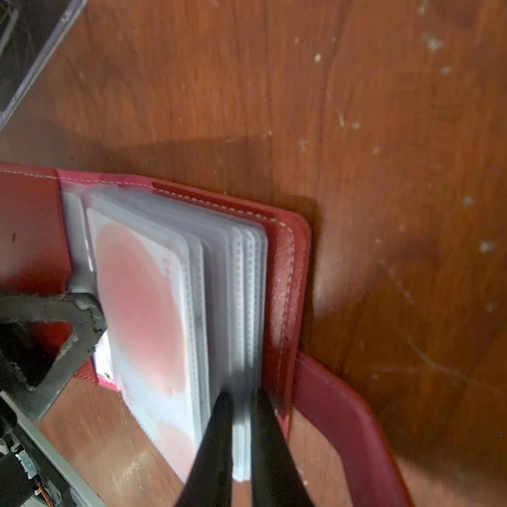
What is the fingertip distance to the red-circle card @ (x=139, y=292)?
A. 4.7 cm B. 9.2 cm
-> A.
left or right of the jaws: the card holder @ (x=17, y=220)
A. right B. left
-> B.
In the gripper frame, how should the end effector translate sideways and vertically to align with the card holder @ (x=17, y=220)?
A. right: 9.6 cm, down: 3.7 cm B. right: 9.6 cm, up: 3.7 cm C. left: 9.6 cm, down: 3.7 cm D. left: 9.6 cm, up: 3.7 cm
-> D.
